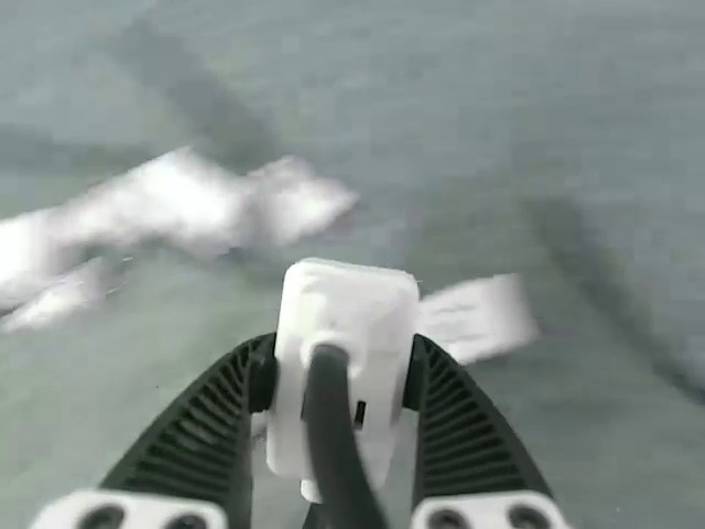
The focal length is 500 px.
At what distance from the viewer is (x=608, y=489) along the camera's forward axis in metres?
0.201

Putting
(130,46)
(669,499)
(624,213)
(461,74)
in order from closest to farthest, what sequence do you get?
(669,499)
(624,213)
(461,74)
(130,46)

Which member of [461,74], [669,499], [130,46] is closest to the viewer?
[669,499]

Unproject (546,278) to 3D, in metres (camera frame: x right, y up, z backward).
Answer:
(0.082, -0.006, -0.223)

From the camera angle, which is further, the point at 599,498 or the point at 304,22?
the point at 304,22

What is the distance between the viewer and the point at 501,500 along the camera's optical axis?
75 millimetres

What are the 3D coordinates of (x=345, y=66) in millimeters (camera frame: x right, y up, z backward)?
(-9, 102, -257)

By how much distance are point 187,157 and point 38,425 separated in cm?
14.4

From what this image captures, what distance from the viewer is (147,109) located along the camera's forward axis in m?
0.263

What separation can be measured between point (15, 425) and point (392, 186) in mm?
207

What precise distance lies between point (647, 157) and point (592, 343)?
92mm

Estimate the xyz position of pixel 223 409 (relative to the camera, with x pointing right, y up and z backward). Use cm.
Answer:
(-2.7, -2.8, -9.7)

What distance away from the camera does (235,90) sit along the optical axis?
0.260m

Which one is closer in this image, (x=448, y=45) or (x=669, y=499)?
(x=669, y=499)

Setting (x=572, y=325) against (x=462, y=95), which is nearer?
(x=572, y=325)

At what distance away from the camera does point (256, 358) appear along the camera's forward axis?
11.3cm

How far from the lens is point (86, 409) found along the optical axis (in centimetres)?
22.6

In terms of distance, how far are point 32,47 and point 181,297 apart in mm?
177

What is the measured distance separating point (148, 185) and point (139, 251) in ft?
0.112

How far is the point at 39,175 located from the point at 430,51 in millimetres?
212

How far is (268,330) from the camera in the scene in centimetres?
22.8

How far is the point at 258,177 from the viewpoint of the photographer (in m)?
0.248

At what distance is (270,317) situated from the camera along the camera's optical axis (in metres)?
0.230
